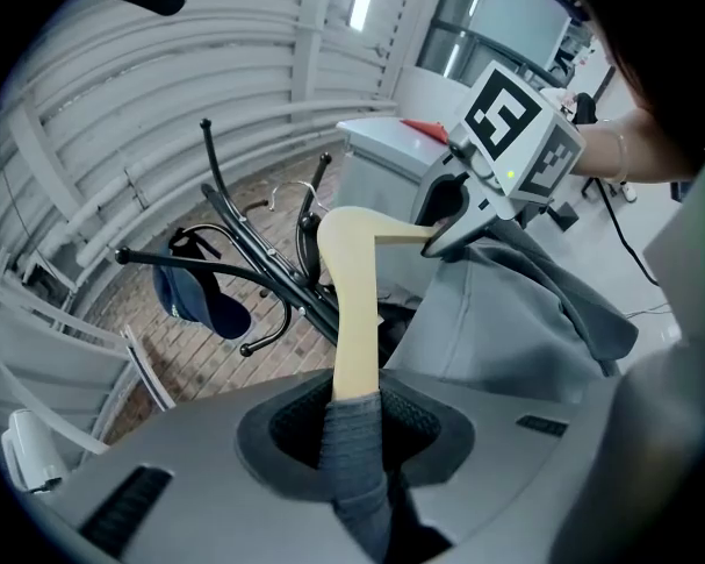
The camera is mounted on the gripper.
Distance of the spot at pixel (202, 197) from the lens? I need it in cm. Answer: 90.8 centimeters.
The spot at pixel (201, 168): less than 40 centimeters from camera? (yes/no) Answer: No.
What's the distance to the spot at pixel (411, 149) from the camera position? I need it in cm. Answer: 28.3 centimeters.
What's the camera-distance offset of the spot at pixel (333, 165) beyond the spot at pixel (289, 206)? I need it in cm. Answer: 36.3 centimeters.
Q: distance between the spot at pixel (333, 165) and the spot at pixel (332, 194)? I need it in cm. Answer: 47.2 centimeters.
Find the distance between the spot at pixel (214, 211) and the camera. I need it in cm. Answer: 88.9 centimeters.
